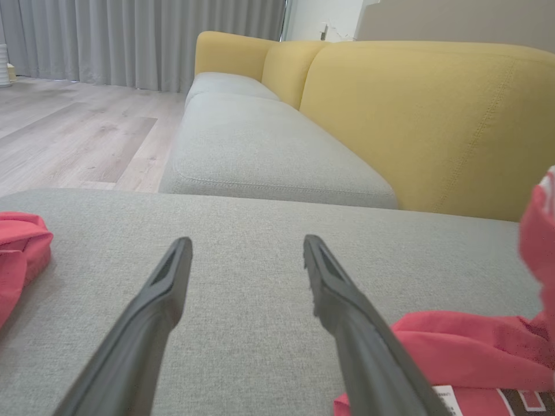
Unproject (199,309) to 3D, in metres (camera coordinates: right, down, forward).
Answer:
(-0.066, 0.087, 0.232)

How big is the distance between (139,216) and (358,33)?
5.873 ft

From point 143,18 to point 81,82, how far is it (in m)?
1.05

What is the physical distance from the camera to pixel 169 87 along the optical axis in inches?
133.87

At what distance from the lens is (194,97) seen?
4.432ft

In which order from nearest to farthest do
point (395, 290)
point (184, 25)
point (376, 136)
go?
point (395, 290), point (376, 136), point (184, 25)

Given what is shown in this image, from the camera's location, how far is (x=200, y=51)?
256.6cm

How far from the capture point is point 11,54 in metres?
2.82

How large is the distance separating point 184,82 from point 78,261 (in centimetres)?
367.0

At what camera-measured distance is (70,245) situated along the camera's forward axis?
0.892 feet

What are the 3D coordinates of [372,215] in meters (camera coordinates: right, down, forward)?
(0.148, 0.013, 0.465)

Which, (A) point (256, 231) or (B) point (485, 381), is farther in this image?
(A) point (256, 231)

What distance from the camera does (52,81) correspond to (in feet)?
9.66

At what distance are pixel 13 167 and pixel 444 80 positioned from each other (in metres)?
1.62

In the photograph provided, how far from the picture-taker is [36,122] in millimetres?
1664

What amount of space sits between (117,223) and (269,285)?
199 millimetres

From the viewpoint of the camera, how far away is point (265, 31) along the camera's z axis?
337.5 centimetres

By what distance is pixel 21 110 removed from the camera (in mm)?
1834

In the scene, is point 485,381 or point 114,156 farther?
point 114,156

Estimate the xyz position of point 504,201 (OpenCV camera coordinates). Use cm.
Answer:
(52.0, -1.3, 69.3)

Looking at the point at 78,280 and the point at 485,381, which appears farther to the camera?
the point at 78,280

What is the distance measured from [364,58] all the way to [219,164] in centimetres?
72.5

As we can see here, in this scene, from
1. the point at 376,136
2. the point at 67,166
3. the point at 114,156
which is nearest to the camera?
the point at 376,136
